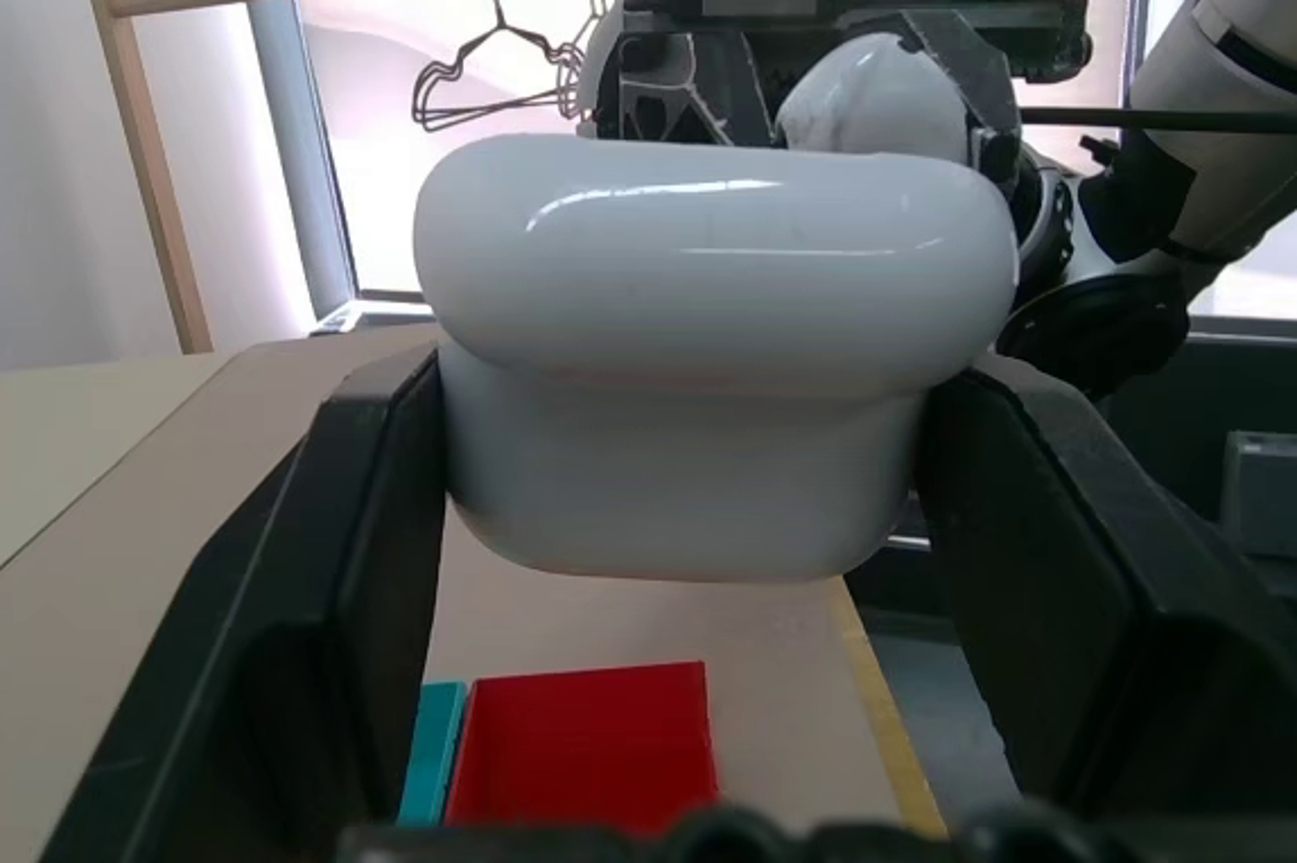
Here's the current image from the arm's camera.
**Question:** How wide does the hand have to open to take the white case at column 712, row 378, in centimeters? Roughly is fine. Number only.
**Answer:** 5

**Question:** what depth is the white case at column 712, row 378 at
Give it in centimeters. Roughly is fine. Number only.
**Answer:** 8

